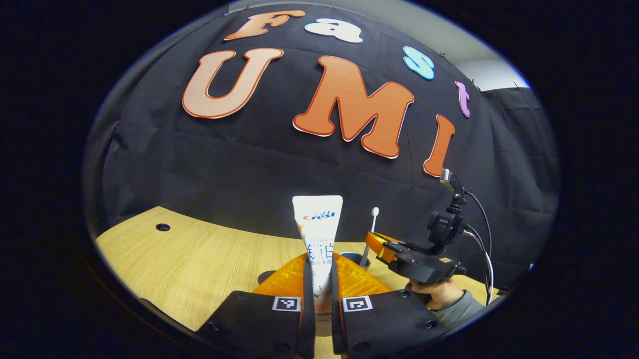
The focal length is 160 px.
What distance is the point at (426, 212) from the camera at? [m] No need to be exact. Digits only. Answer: 0.61
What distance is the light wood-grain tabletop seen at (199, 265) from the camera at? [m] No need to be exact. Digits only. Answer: 0.26
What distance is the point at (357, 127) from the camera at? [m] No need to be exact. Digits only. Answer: 0.44
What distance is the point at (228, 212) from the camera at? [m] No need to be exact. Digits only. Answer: 0.46
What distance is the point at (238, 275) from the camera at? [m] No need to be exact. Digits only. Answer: 0.28
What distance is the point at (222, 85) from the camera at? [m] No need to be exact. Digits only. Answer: 0.32
